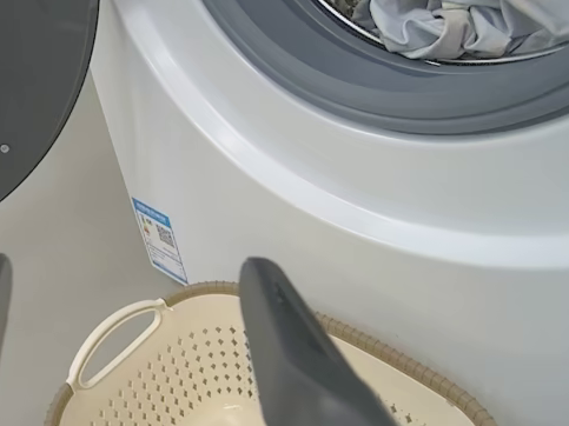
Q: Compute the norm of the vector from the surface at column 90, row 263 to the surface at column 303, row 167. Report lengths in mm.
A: approximately 385 mm
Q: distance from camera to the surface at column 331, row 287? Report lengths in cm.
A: approximately 46.1 cm
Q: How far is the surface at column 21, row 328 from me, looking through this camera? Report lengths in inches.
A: approximately 24.4 in
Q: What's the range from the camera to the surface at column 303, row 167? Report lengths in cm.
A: approximately 43.2 cm
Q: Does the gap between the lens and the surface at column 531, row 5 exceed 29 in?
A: nope
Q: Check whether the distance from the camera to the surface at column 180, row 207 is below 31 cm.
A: nope
